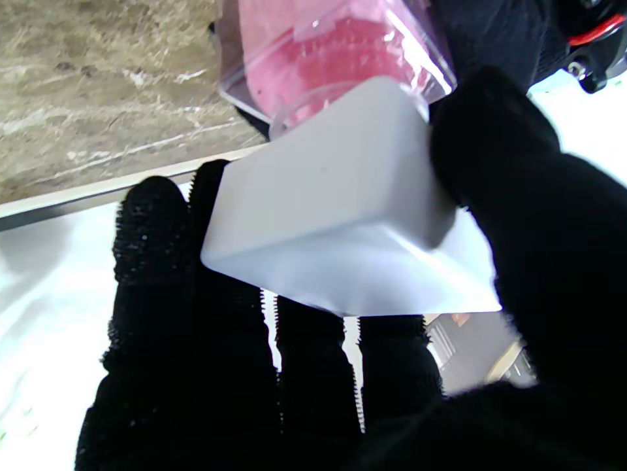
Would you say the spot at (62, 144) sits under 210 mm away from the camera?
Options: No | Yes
No
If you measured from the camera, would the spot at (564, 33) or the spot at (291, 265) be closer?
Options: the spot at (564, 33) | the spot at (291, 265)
the spot at (291, 265)
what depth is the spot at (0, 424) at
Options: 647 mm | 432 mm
432 mm
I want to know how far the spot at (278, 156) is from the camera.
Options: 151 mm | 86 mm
86 mm
